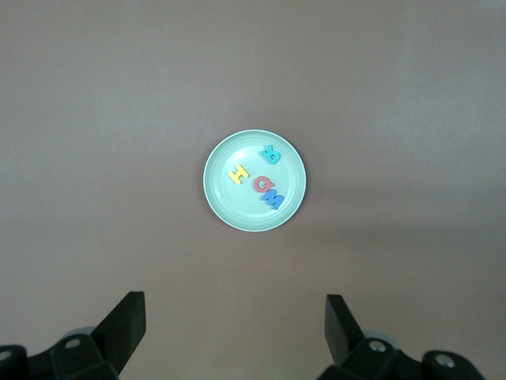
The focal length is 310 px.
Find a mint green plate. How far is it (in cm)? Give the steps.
Location: (238, 205)
Edges: (203, 180), (305, 180)
Size in the image = 305 - 203 = 102 px
Real size ≈ 19.9 cm
Distance from the camera = focal length · real size / size in the image = 310 · 19.9 / 102 = 60.5 cm
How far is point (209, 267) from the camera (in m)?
0.65
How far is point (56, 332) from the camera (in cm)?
68.2
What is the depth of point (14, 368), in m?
0.09
